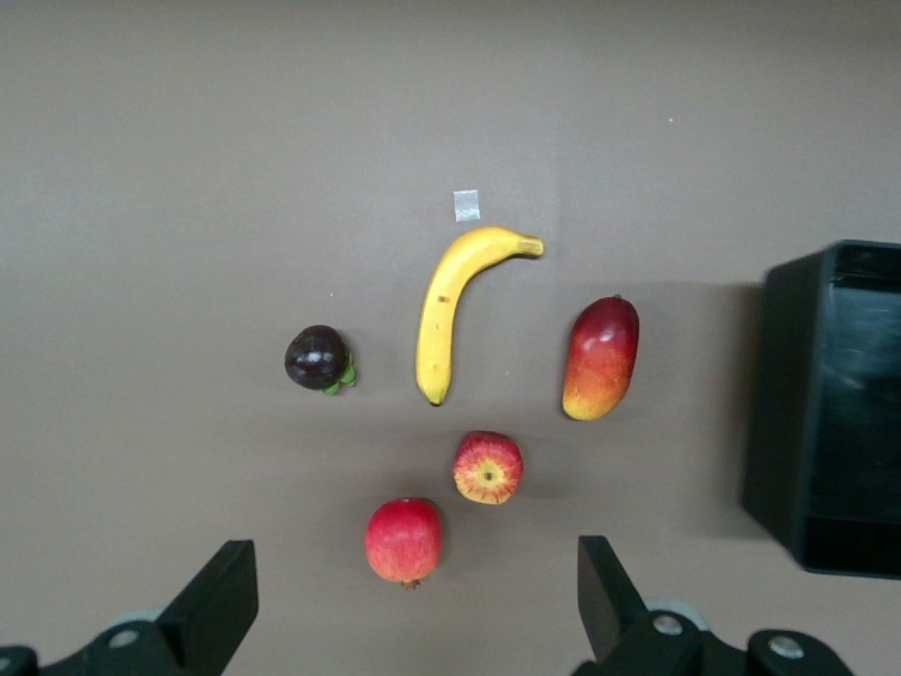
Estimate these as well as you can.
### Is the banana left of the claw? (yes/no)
no

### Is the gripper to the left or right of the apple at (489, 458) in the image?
left

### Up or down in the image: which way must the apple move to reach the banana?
up

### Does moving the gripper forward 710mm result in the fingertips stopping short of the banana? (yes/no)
no

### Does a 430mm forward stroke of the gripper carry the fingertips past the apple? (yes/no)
yes

